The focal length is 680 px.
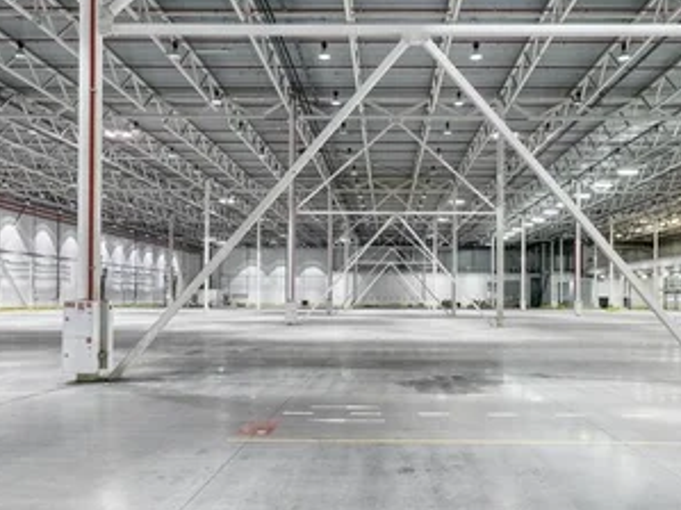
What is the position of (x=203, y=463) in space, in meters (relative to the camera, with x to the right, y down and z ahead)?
(-1.17, 1.81, 5.90)

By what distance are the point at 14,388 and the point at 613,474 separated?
8849 millimetres

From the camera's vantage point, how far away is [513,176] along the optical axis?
134 feet

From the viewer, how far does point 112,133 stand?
28.3m

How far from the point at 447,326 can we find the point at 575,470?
25.6 m

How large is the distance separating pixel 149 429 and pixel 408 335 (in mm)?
17111

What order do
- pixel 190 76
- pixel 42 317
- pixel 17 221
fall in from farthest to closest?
pixel 17 221
pixel 42 317
pixel 190 76

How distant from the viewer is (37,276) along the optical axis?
6010 centimetres

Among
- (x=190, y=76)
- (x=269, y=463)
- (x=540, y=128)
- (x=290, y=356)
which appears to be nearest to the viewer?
(x=269, y=463)

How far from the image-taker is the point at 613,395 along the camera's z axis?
973 centimetres

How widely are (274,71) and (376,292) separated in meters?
52.2

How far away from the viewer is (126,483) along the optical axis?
527cm

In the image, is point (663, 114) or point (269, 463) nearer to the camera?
point (269, 463)

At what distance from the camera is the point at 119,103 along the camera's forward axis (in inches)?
1184

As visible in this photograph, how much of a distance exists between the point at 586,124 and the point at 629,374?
2270cm

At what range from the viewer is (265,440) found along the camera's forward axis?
6.80 metres

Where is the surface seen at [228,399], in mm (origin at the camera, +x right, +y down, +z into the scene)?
(-1522, 2019, 9468)

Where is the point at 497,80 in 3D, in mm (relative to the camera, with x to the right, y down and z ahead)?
(6001, -6539, 25829)

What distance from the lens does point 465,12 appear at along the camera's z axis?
2019 centimetres

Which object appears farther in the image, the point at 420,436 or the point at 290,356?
the point at 290,356

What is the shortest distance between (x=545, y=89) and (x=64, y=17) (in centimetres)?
1739

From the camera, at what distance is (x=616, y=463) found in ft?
18.9

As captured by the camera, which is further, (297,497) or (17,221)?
(17,221)
